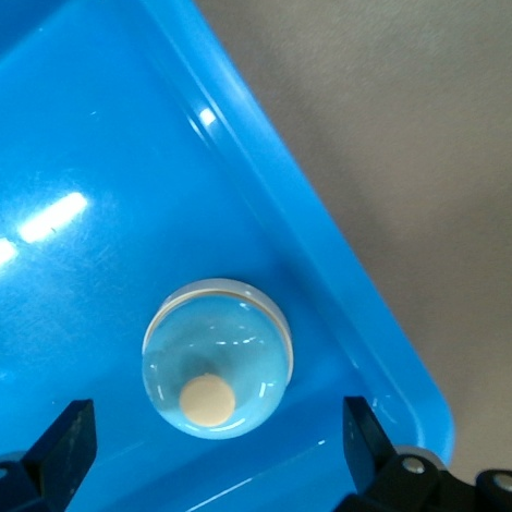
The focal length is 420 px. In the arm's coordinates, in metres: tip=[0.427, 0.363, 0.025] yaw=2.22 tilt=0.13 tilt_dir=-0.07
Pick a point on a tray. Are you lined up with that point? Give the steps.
Tray: pixel (41, 97)
Spot straight below the gripper: (218, 405)
Error right in the image ≈ -0.073 m
Error up in the image ≈ 0.118 m
Image right, in the arm's axes = (cos(yaw), sin(yaw)) = (cos(2.22), sin(2.22)) = (-0.605, 0.797)
Image up, in the arm's axes = (-sin(yaw), cos(yaw)) = (-0.797, -0.605)
Move = error right × image right + error up × image up = -0.073 × (-0.605, 0.797) + 0.118 × (-0.797, -0.605) = (-0.050, -0.130) m
Target = tip + move = (0.427, 0.363) + (-0.050, -0.130) = (0.377, 0.233) m
Length of the move = √((-0.050)² + (-0.130)²) = 0.139 m
Lined up (within 0.02 m)? 0.139 ≥ 0.02, so no
